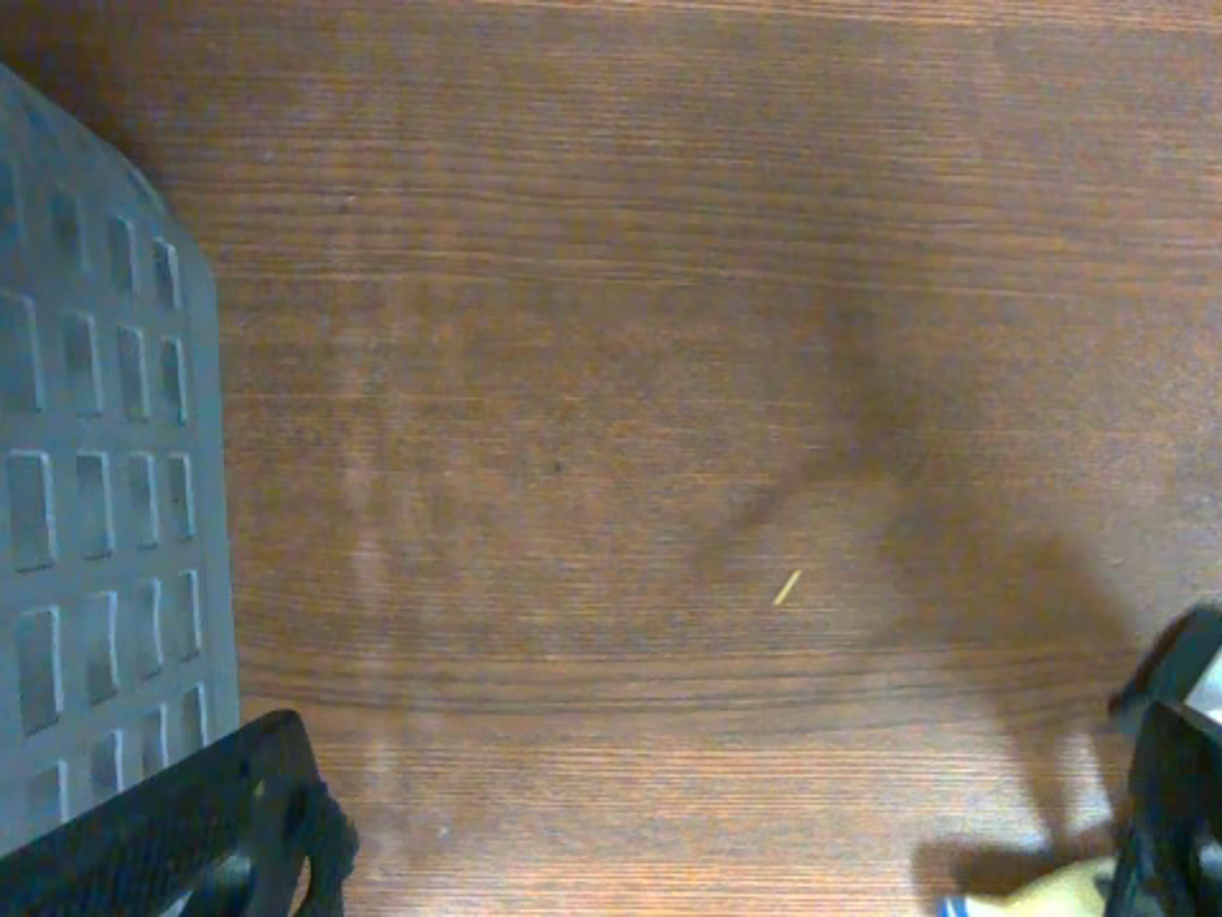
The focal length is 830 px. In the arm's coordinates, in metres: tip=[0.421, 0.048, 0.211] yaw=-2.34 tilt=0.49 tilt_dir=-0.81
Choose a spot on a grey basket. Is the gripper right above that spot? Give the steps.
Grey basket: pixel (75, 640)
Going straight down, the gripper lands at: (715, 566)
Gap right in the picture ≈ -0.170 m
Gap up in the picture ≈ -0.013 m
Picture right, in the arm's axes = (cos(yaw), sin(yaw)) = (cos(-2.34), sin(-2.34)) = (-0.696, -0.718)
Picture up, in the arm's axes = (-sin(yaw), cos(yaw)) = (0.718, -0.696)
Move = gap right × picture right + gap up × picture up = -0.170 × (-0.696, -0.718) + (-0.013) × (0.718, -0.696) = (0.109, 0.131) m
Target = tip + move = (0.421, 0.048) + (0.109, 0.131) = (0.530, 0.179) m
Distance to move = √(0.109² + 0.131²) = 0.170 m
Lined up (within 0.02 m)? 0.170 ≥ 0.02, so no
